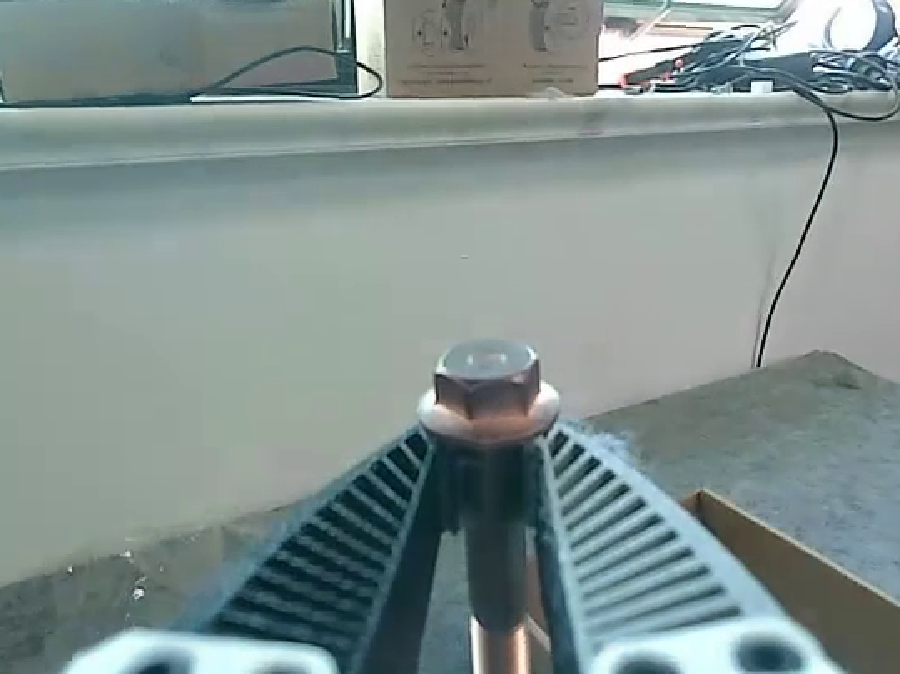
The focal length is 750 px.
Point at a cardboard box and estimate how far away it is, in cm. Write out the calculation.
Location: (475, 4)
Edges: (354, 5), (601, 5)
Apparent span = 601 − 354 = 247 px
True span ≈ 19.4 cm
Depth = focal length × true span ÷ apparent span = 750 × 19.4 ÷ 247 = 58.9 cm
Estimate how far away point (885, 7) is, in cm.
84.4
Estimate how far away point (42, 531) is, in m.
0.446
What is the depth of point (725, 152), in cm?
66.6
